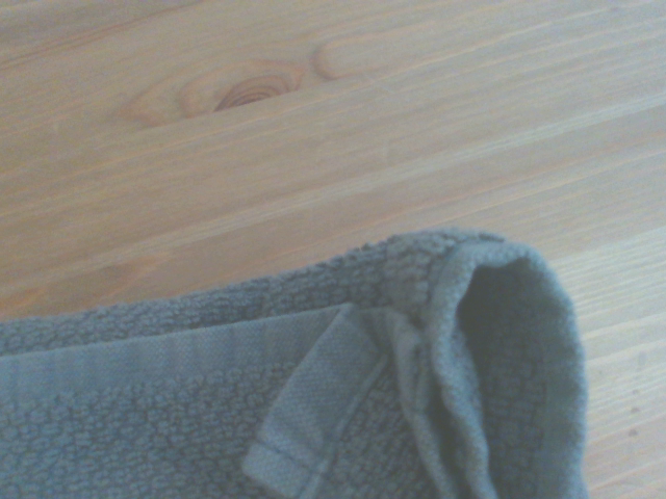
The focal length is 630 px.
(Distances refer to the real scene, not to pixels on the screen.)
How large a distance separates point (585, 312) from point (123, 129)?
0.190 meters

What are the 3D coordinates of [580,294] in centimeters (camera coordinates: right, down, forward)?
(9.5, 1.4, 24.2)

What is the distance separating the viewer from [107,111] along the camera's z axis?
24.5cm

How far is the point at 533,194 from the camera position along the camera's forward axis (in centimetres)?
24.9

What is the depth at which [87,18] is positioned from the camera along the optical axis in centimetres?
25.2

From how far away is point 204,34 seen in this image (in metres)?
0.254

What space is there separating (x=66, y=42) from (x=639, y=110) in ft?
0.759

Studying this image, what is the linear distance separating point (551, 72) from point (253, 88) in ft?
0.398

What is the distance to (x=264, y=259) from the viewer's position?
237mm

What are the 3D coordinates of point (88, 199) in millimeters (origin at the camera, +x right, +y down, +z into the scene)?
(-90, -22, 238)

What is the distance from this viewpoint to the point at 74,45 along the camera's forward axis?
0.819ft

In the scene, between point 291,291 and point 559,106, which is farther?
point 559,106

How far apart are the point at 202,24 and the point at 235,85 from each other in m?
0.030

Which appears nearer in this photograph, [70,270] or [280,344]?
[280,344]

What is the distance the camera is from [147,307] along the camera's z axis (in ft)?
0.689

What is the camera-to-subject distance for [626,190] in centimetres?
25.2

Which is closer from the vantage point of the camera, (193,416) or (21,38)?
(193,416)

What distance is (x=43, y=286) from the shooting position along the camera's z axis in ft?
0.754

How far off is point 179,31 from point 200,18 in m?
0.010

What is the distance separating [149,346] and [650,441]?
18.3 centimetres

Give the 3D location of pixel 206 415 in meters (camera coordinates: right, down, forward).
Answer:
(-0.039, 0.050, 0.198)
